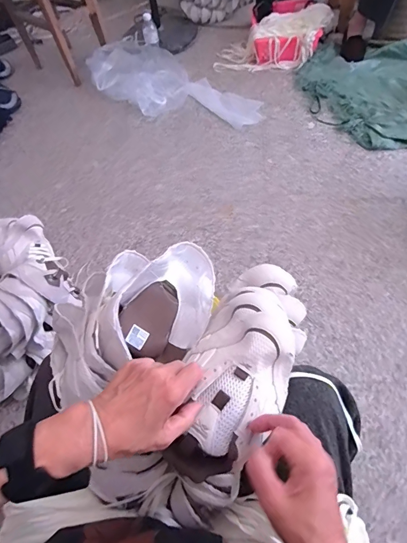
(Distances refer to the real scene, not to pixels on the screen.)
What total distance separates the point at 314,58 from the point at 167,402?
5.503 ft

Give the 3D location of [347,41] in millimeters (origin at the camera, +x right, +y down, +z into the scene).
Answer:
(643, -1024, 1593)

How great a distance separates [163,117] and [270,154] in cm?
48.2

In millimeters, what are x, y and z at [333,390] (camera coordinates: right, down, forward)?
(173, 159, 478)

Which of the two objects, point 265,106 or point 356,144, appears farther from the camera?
point 265,106

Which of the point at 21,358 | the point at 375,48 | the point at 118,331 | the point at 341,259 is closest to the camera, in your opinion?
the point at 118,331

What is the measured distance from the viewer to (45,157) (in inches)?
55.90

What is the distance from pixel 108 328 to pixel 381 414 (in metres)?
0.731

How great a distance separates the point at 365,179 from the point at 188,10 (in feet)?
4.290

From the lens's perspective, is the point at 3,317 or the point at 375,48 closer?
the point at 3,317

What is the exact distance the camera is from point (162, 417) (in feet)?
1.125

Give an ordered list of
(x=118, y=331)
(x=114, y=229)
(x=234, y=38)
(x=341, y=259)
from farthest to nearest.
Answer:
1. (x=234, y=38)
2. (x=114, y=229)
3. (x=341, y=259)
4. (x=118, y=331)

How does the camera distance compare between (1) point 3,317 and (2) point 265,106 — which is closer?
(1) point 3,317

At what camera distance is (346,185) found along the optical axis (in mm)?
1220

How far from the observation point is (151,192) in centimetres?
128.7

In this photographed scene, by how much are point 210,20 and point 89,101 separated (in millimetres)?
781

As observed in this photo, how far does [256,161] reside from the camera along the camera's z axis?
131.7 centimetres

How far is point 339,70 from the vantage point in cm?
152.3

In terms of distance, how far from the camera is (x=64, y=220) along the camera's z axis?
1239mm

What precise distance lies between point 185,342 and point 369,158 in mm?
1096

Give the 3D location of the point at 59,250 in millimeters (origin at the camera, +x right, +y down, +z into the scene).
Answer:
(-475, -70, 1177)

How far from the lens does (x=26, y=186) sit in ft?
4.407

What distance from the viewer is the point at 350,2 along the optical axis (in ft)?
5.184
